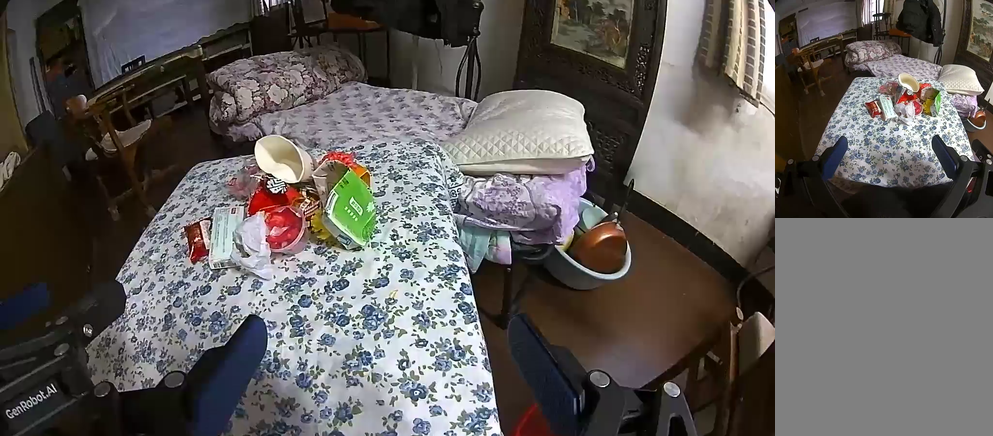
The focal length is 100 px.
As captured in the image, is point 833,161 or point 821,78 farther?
point 821,78

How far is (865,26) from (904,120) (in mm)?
3206

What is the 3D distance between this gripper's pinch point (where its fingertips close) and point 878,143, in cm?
15.7

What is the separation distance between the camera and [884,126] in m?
0.31

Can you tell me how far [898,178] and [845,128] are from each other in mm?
215

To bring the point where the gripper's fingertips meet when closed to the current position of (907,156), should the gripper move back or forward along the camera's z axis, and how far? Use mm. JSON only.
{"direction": "forward", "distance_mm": 110}

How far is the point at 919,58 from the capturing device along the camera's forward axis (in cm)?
150.0

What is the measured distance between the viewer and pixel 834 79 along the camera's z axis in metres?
1.61

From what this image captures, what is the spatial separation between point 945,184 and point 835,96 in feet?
4.60

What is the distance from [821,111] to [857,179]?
1.14 metres

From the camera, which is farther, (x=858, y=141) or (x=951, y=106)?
(x=951, y=106)

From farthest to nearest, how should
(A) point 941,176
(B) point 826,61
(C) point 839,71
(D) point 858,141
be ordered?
(C) point 839,71, (B) point 826,61, (D) point 858,141, (A) point 941,176

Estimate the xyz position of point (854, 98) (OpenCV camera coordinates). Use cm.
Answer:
(-12.4, -4.3, 41.6)

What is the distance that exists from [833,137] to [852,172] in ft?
0.42

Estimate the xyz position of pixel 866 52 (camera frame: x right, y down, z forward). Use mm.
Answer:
(-234, -713, 1165)

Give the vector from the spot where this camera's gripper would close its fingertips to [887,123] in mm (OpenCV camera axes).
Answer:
(5, 13, 189)

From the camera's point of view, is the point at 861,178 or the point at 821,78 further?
the point at 821,78

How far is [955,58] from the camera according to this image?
3.138ft

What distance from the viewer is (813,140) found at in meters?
0.82

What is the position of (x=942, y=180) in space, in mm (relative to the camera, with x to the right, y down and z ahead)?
(142, 182, 181)

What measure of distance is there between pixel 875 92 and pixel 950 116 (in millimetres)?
321

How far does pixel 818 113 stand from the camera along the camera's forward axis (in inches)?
41.70

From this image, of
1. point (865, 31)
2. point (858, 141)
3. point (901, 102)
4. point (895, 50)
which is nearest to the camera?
point (858, 141)

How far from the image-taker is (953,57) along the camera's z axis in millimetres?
1049

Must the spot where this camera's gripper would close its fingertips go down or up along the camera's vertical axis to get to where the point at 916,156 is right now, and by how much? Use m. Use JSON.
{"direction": "down", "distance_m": 0.091}

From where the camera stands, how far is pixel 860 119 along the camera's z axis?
335 millimetres

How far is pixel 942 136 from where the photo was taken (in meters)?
0.27
